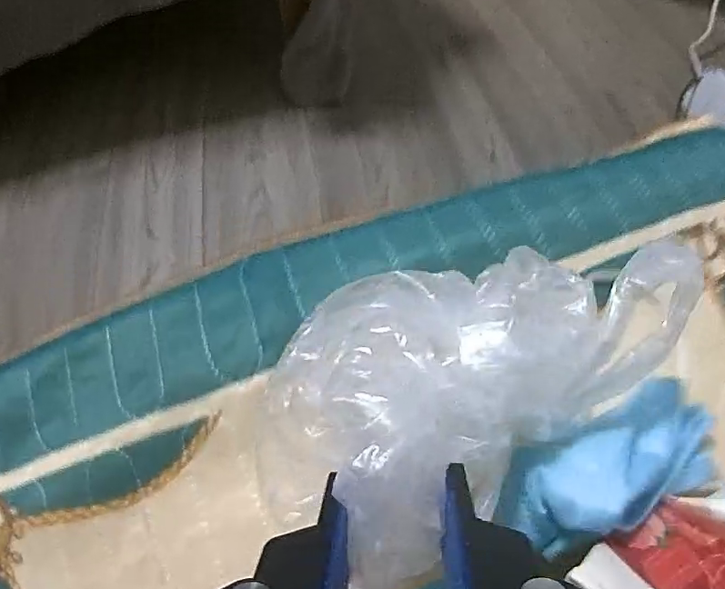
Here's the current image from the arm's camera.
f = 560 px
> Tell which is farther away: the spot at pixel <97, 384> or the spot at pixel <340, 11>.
spot at pixel <340, 11>
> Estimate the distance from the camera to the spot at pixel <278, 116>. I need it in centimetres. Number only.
62.3
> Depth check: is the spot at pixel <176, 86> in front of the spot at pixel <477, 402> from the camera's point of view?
No
